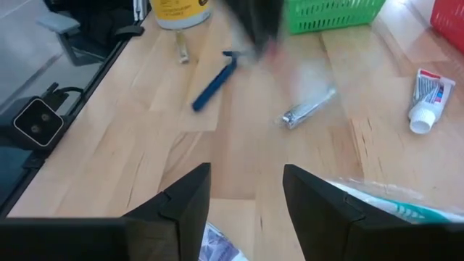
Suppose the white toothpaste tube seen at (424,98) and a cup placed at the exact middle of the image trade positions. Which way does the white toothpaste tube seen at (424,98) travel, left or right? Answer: left
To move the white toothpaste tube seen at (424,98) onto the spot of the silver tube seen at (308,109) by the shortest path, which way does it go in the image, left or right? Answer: left
